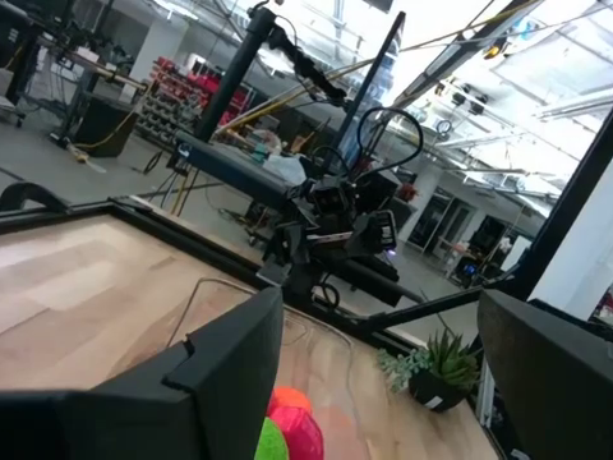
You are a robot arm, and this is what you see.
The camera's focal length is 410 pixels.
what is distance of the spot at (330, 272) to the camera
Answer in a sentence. I'd estimate 70.5 cm.
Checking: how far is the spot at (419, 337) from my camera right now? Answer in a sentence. I'd estimate 67.1 cm.
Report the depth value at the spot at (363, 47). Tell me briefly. About 370.2 cm.
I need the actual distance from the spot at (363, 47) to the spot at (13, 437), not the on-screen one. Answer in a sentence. They're about 405.9 cm apart.
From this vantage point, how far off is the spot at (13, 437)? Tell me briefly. Close to 3.7 cm.
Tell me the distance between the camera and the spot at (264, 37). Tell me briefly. Somewhere near 96.4 cm.
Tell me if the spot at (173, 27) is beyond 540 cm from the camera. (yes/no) no
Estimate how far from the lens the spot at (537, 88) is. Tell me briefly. 309.9 cm.
